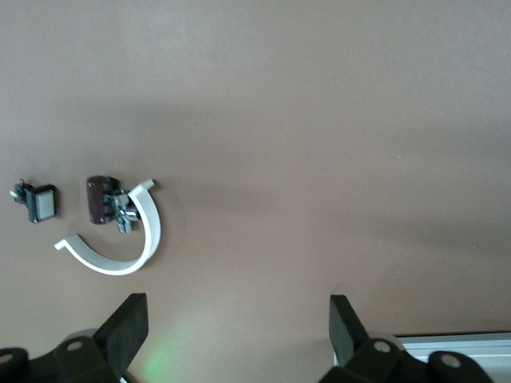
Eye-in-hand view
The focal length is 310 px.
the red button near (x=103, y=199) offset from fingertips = left 191mm, up 35mm, forward 240mm
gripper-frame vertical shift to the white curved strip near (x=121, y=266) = down 66mm
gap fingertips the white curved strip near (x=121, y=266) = 340mm
